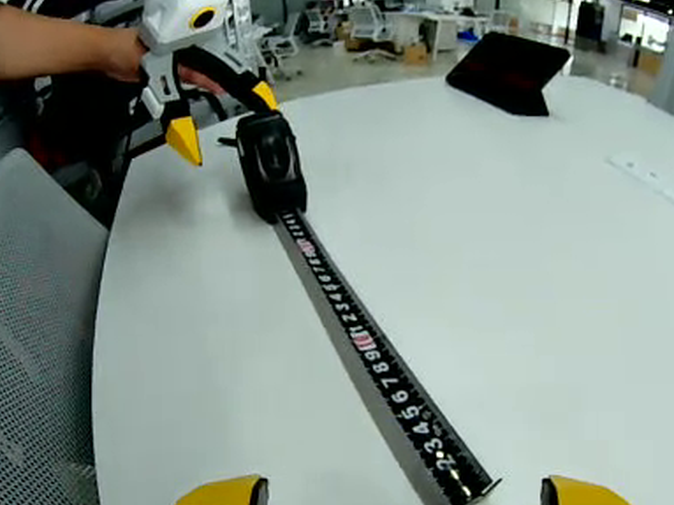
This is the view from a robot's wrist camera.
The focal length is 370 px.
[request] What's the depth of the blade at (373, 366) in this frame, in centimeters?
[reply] The depth is 18.4 cm.
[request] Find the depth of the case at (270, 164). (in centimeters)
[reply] It's roughly 29.8 cm from the lens.
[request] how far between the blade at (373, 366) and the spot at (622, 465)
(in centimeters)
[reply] Approximately 14.1 cm.
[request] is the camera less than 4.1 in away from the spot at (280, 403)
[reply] no
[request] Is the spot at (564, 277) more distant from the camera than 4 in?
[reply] yes
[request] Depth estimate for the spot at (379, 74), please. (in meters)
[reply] The camera is 3.242 m from the spot at (379, 74).
